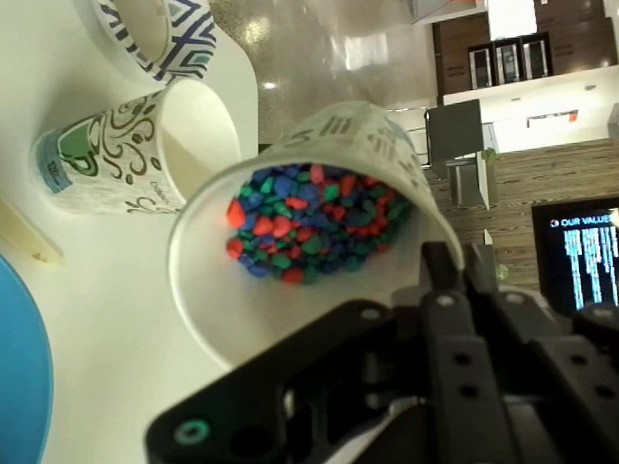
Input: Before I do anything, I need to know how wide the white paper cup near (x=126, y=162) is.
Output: About 6.7 cm across.
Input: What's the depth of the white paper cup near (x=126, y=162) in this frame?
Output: The depth is 30.8 cm.
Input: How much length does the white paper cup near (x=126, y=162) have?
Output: around 12.6 cm
